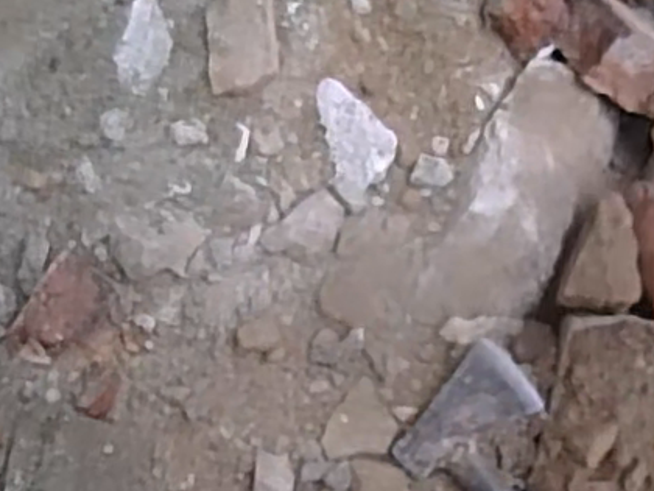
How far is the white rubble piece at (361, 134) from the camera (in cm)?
63.9
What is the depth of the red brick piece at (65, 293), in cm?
61.6
